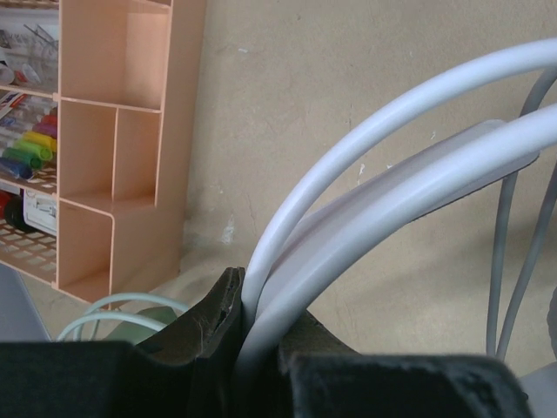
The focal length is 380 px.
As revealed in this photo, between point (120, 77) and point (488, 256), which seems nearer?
point (488, 256)

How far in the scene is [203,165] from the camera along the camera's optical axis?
1.140ft

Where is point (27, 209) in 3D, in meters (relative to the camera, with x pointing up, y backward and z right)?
(-0.001, -0.397, -0.270)

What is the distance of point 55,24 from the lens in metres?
0.34

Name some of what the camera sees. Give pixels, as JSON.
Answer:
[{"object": "headband", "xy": [425, 165]}]

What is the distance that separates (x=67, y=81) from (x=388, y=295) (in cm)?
30.1

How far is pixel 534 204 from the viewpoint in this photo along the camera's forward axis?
0.811 ft

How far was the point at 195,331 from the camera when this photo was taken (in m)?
0.08

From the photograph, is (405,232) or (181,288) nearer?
(405,232)

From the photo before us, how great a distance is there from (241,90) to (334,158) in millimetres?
247

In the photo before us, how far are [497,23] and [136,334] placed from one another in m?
0.33

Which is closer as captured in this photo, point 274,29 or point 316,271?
point 316,271

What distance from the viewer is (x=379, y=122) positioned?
0.291 feet

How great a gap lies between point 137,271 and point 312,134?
7.38 inches

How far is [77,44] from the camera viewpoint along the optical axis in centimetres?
28.6

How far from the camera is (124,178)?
31.8 cm

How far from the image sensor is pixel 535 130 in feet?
0.21

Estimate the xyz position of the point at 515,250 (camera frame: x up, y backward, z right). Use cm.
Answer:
(-2.9, -25.6, 16.3)
